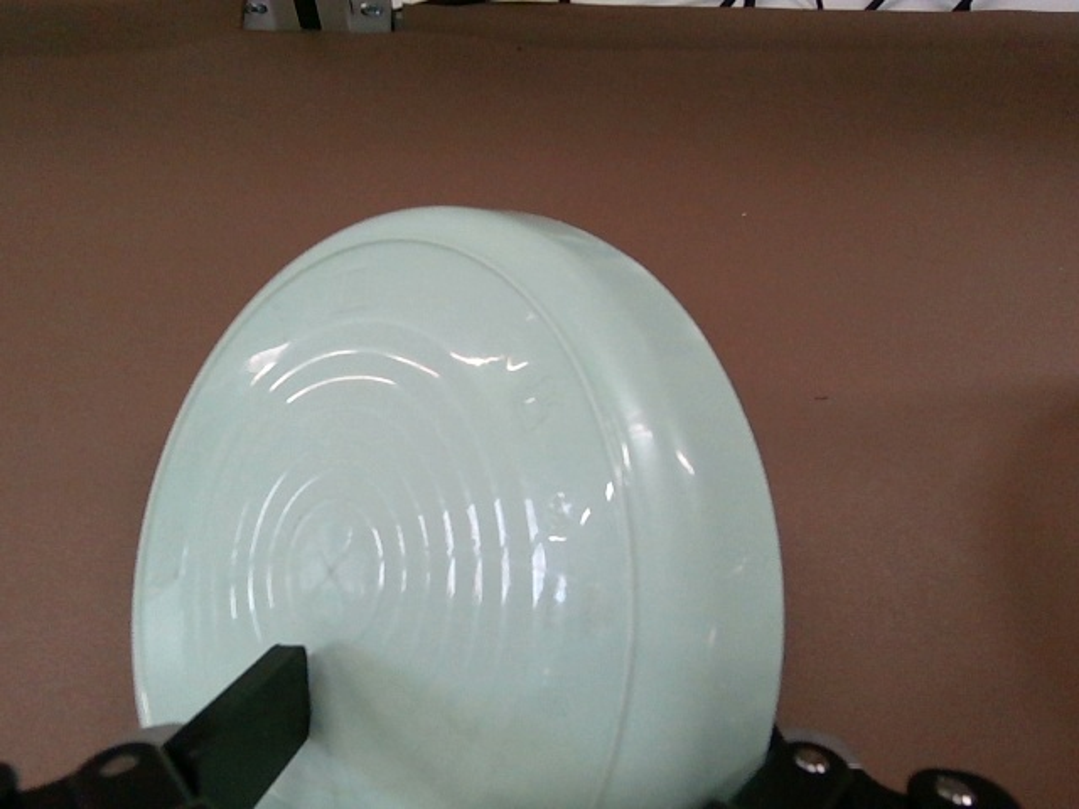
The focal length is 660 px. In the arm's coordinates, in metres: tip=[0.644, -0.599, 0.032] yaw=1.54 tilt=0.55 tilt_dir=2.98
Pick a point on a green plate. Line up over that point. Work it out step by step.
Green plate: pixel (472, 504)
Going straight down, the gripper lands at: (503, 658)
Gap right in the image ≈ -0.007 m
Gap up in the image ≈ 0.022 m
Image right, in the arm's axes = (cos(yaw), sin(yaw)) = (cos(1.54), sin(1.54)) = (0.031, 1.000)
Image up, in the arm's axes = (-sin(yaw), cos(yaw)) = (-1.000, 0.031)
Move = gap right * image right + gap up * image up = -0.007 * (0.031, 1.000) + 0.022 * (-1.000, 0.031) = (-0.022, -0.006) m
Goal = tip + move = (0.644, -0.599) + (-0.022, -0.006) = (0.622, -0.605) m
Distance to move = sqrt((-0.022)^2 + (-0.006)^2) = 0.023 m
Already lined up (within 0.02 m)? 0.023 >= 0.02, so no
